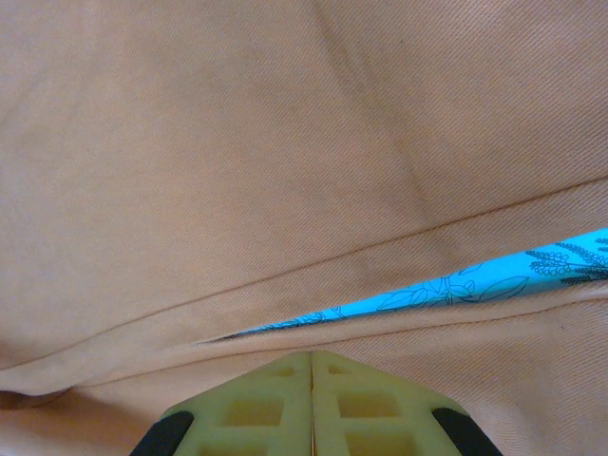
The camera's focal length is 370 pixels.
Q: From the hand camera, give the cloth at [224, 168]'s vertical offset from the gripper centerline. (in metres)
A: up by 0.022
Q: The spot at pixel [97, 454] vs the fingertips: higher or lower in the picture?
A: lower
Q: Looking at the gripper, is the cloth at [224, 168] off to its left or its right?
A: left
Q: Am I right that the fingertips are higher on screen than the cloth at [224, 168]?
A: no
